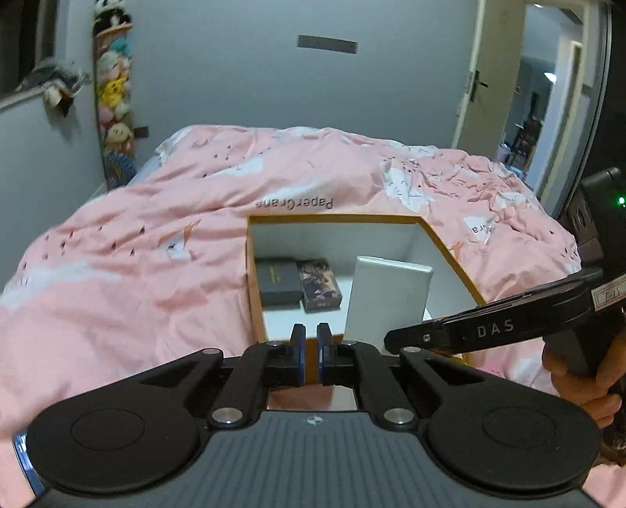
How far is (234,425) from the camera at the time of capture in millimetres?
58

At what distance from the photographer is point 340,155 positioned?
2.341 feet

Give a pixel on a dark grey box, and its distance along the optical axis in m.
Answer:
[277,281], 0.426 m

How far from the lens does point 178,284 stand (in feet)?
1.301

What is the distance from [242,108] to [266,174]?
4.782 feet

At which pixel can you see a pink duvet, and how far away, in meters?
(156,219), 0.513 meters

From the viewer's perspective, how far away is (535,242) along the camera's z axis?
0.490m

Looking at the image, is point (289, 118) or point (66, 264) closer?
point (66, 264)

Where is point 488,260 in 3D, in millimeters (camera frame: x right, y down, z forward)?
(319, -4, 472)

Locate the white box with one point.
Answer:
(387, 296)

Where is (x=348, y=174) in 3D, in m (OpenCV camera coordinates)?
(0.081, -0.207, 0.667)

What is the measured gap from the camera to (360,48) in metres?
1.645

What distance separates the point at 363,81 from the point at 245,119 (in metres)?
0.895

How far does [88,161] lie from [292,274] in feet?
6.185

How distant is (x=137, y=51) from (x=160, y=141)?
2.383 ft

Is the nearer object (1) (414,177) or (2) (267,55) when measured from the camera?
(1) (414,177)

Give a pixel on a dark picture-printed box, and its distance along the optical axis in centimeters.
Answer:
[318,284], 45.1 centimeters

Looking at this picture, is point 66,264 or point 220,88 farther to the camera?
point 220,88

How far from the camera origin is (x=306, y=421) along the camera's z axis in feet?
0.197

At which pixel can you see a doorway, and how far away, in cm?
(539, 98), 301.2 cm

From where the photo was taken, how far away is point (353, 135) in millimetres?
1152

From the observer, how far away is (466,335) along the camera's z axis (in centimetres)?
13.7
